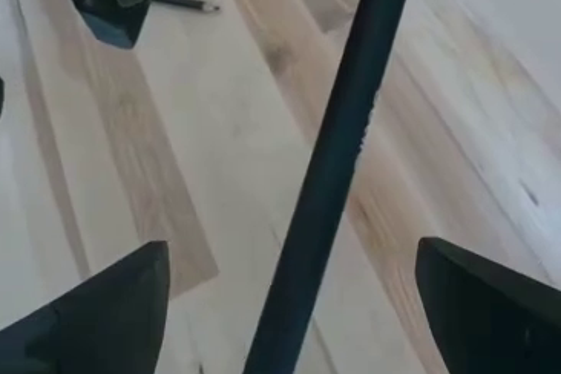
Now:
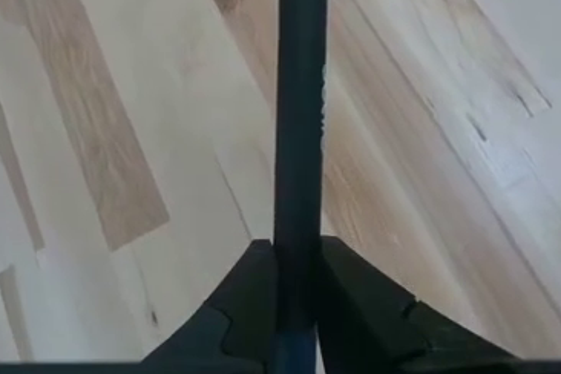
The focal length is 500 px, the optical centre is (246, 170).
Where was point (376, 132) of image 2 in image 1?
[426, 194]
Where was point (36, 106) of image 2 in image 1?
[92, 158]
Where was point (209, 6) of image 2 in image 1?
[261, 68]
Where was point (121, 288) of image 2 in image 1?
[169, 341]
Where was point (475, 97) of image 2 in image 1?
[527, 162]
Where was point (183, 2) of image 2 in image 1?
[236, 63]
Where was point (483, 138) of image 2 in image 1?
[536, 203]
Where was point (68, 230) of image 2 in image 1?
hidden
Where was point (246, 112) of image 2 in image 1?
[295, 170]
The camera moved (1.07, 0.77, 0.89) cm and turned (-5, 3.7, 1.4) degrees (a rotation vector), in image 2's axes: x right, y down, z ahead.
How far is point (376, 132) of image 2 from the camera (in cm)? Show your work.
Same point in image 1: (426, 194)
Lens distortion: small
With the camera's turn undone = (426, 194) rotated by (5, -3.7, -1.4) degrees = (390, 146)
Shift in x = 390 - 376 = 14 px
Pixels from centre = 390 - 246 = 144 px
Depth = (focal length * move right - pixels from centre * move ahead) / shift = (500 * 1.07 - 144 * 0.89) / 14 = (535 - 128.16) / 14 = 406.84 / 14 = 29.1 cm
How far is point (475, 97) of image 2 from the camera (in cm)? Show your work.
Same point in image 1: (527, 162)
Lens distortion: small
With the camera's turn undone = (527, 162) rotated by (5, -3.7, -1.4) degrees = (487, 113)
Shift in y = 113 - 97 = 16 px
Pixels from centre = 113 - 170 = -57 px
Depth = (focal length * move down - pixels from centre * move ahead) / shift = (500 * 0.77 - (-57) * 0.89) / 16 = (385 - (-50.73)) / 16 = 435.73 / 16 = 27.2 cm
